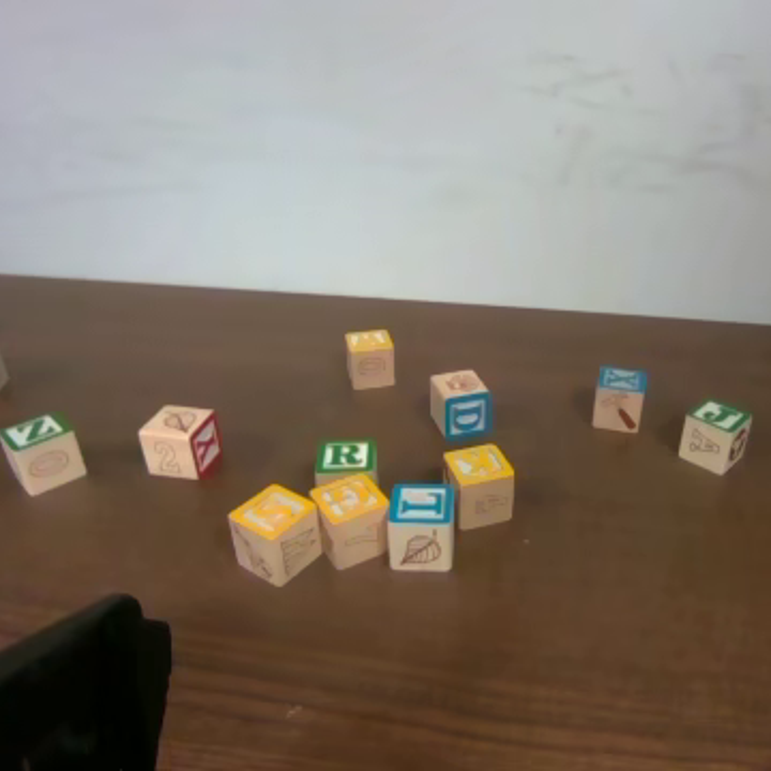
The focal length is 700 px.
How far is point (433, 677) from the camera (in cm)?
28.9
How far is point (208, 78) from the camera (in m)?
0.562
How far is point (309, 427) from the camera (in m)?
0.451
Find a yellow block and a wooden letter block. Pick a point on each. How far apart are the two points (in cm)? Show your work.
Yellow block: pixel (480, 463), depth: about 36.9 cm
Wooden letter block: pixel (48, 467), depth: about 38.2 cm
Difference across the image: about 24.0 cm
Depth difference = 38.2 - 36.9 = 1.3 cm
Total distance = sqrt(difference across the image^2 + depth difference^2) = sqrt(24.0^2 + 1.3^2) = 24.0 cm
